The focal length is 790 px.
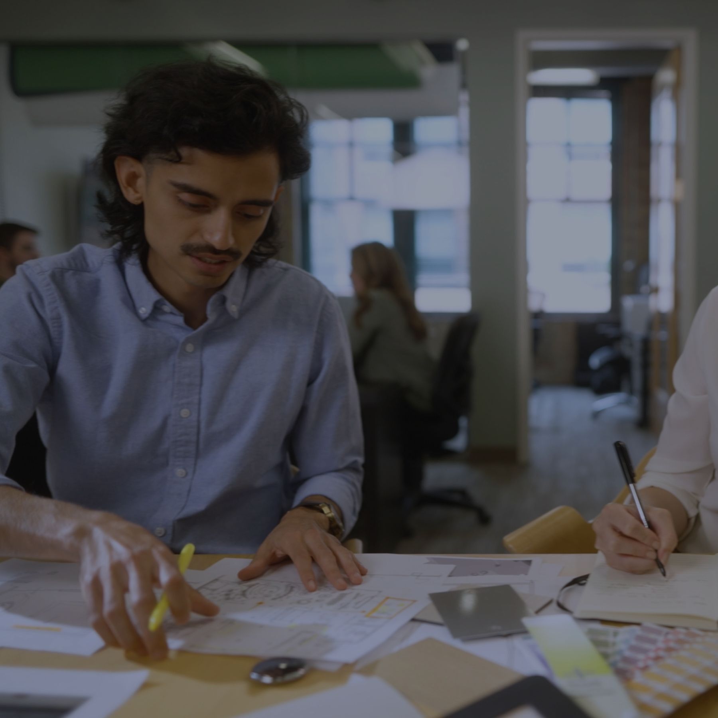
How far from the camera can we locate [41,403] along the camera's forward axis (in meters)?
1.32

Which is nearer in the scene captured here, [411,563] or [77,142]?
[411,563]

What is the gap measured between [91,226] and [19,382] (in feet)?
12.4

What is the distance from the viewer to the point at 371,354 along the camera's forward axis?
3781mm

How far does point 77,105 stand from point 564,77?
5.05m

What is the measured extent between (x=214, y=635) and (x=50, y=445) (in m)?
0.62

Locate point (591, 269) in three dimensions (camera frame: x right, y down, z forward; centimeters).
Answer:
(242, -93, 827)

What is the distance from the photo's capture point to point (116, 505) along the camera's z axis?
131 centimetres

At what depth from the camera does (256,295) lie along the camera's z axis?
1388 mm

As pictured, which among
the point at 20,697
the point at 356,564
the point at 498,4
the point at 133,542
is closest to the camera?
the point at 20,697

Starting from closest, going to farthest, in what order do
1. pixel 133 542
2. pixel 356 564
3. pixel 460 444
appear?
pixel 133 542, pixel 356 564, pixel 460 444

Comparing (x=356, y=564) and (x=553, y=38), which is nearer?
(x=356, y=564)

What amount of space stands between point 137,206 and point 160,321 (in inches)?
9.9

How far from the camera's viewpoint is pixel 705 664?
2.44 feet

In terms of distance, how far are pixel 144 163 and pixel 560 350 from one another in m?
7.42

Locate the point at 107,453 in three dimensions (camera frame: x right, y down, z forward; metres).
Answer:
(-0.41, 0.15, 1.29)

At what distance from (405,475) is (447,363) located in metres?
0.60

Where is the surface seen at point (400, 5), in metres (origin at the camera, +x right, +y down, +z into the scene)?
(0.23, -1.92, 4.31)

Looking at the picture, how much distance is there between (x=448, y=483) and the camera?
4273mm

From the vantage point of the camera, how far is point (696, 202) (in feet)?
14.2

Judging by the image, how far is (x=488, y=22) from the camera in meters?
4.30

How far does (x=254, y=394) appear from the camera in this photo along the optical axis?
1322 millimetres

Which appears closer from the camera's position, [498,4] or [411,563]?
[411,563]
